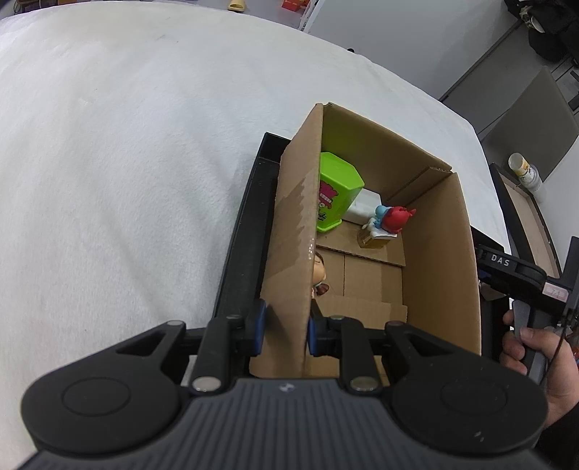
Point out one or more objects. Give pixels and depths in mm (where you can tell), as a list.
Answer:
- small doll [318, 274]
- green cup [338, 191]: 199 mm
- black tray [246, 231]: 223 mm
- open cardboard box [466, 253]: 189 mm
- white block [367, 204]: 246 mm
- white cloth-covered table [126, 144]: 219 mm

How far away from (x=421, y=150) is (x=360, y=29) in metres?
1.328

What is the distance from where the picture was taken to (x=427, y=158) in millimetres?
214

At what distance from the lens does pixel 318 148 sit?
0.508ft

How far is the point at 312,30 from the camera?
3.608 feet

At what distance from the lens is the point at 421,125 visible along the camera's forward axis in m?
0.416

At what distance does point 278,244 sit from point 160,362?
4.56 inches

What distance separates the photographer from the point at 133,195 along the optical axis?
204mm

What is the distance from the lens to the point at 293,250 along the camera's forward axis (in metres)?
0.147

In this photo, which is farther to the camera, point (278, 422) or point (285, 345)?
point (285, 345)

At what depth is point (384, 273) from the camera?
0.825 feet

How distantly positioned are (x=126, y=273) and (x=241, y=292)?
0.092 m

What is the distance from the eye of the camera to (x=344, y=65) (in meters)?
0.410

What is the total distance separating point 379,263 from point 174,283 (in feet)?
0.612

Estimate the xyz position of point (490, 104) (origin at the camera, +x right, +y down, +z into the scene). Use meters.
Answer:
(0.975, -0.664, 0.888)

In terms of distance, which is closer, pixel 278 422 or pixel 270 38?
pixel 278 422

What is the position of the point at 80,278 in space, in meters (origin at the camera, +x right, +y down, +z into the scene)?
(-0.160, 0.028, 0.165)

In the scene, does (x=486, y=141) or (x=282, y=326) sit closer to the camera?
(x=282, y=326)
